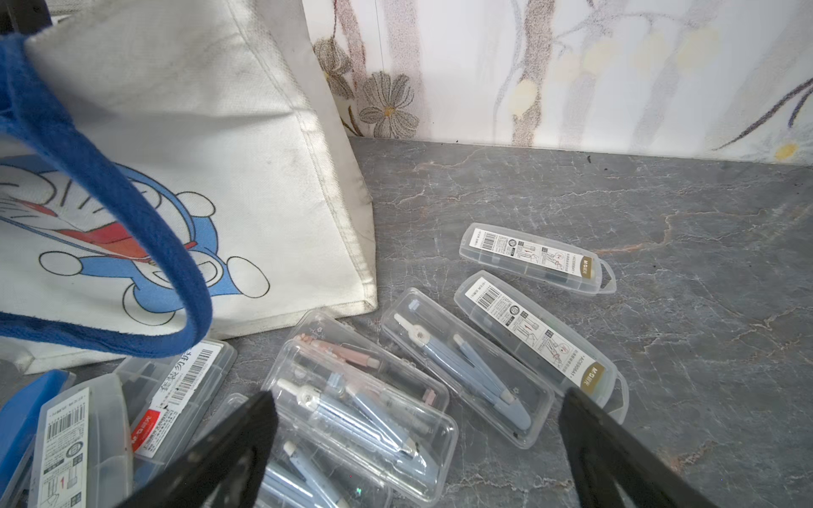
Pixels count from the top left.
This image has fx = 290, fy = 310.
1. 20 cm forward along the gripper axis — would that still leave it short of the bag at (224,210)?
No
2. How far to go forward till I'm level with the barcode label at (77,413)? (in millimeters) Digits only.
64
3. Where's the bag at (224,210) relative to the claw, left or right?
left
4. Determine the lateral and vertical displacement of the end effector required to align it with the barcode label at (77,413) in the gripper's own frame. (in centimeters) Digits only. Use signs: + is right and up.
-23.1, -9.6
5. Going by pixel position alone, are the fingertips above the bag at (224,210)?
No
